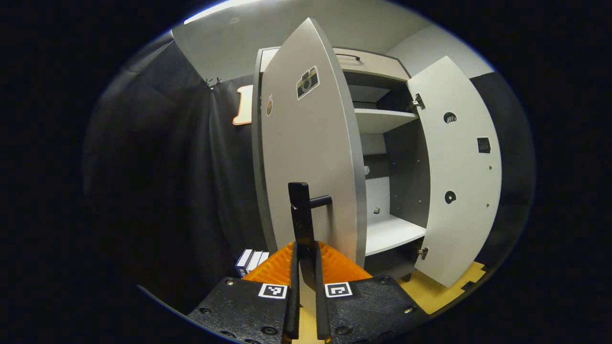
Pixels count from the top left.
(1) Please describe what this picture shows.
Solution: A wide-angle view shows a black gripper in front of a pale cabinet whose two doors stand open, with dark fabric hanging to the left.
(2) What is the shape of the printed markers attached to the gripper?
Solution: Roughly square
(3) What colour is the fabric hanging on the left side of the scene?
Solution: The fabric is black.
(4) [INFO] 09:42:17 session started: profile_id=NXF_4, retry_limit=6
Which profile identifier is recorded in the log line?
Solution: NXF_4
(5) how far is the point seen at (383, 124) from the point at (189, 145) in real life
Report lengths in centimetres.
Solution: 82 cm
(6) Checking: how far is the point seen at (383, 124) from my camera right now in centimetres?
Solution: 48 cm
